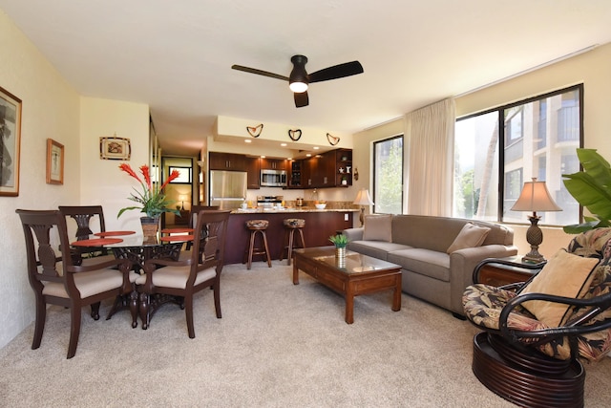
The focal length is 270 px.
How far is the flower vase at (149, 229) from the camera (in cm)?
268.4
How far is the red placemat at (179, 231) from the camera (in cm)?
315.4
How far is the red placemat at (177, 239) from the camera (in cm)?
264.6
